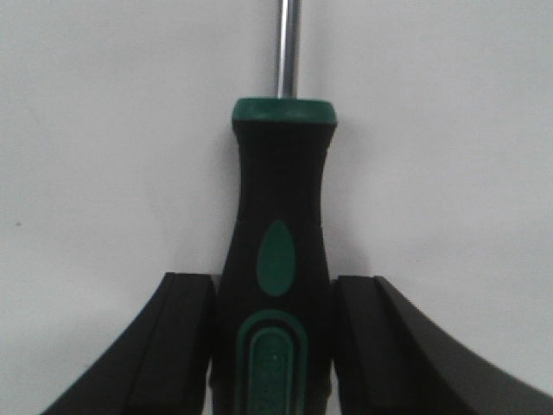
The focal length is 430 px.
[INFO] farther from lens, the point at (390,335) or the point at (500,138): point at (500,138)
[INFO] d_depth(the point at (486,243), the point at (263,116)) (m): 0.026
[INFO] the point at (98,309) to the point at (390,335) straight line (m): 0.080
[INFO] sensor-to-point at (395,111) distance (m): 0.116
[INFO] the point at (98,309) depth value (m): 0.120
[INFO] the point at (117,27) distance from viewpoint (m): 0.112
